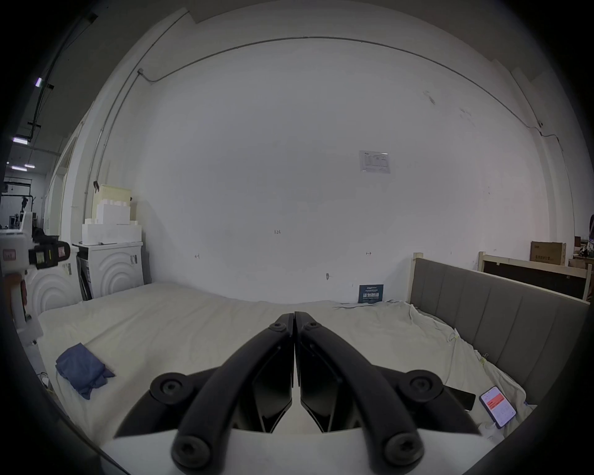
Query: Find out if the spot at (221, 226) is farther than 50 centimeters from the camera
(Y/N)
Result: Y
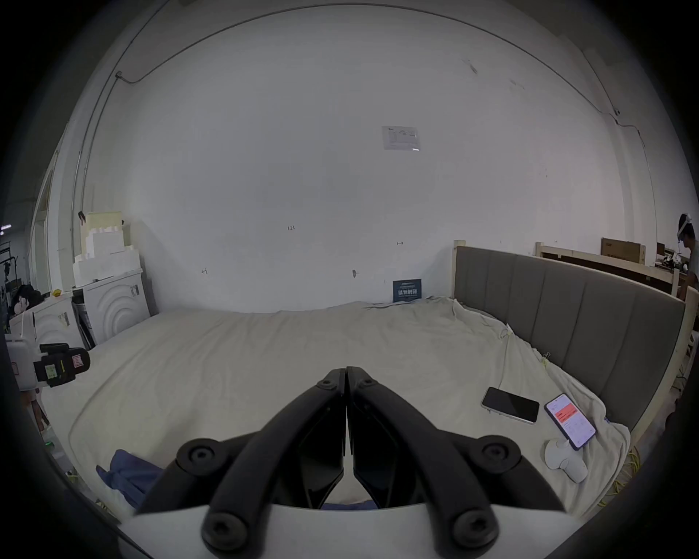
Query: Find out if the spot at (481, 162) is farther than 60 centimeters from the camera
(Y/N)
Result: Y
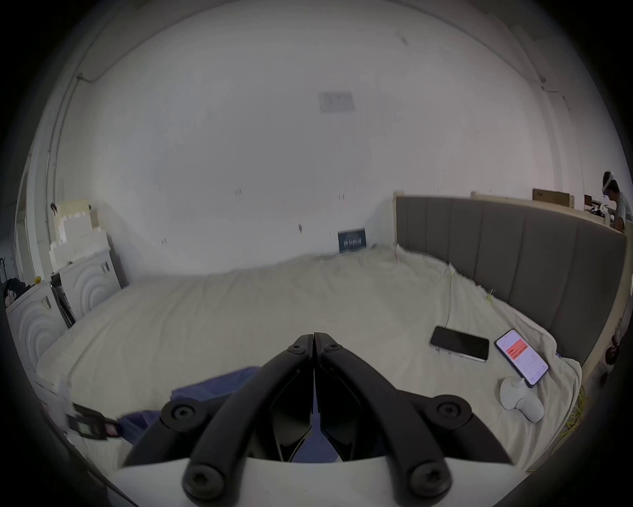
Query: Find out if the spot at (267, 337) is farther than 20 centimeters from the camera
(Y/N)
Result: Y
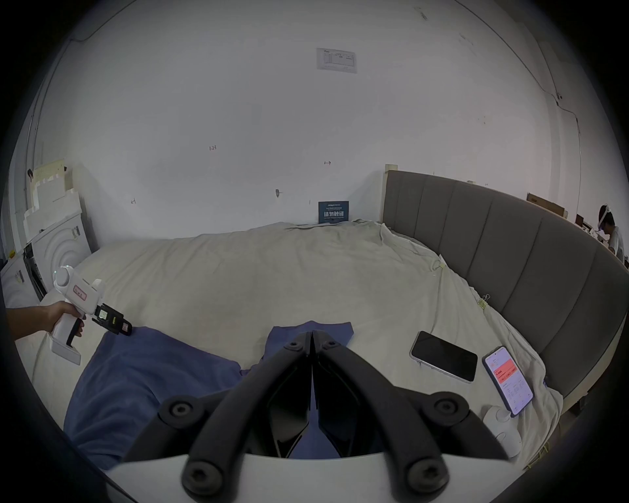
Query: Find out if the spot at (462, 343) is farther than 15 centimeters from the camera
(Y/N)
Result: Y
